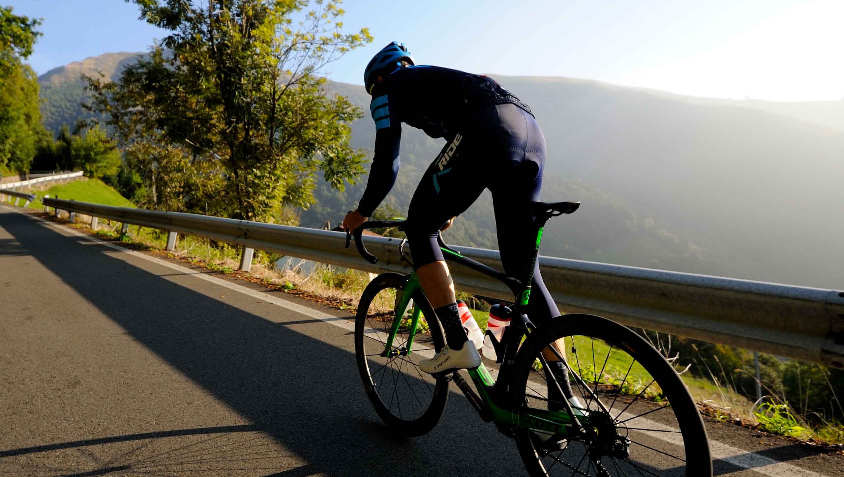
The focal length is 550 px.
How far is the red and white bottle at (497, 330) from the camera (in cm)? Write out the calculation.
Endpoints: (501, 304), (490, 359)
Actual span ≈ 23.0 cm
Span in the image = √((501 − 490)² + (359 − 304)²) = 56 px
Distance from the camera = focal length × actual span / span in the image = 550 × 23.0 / 56 = 225.9 cm
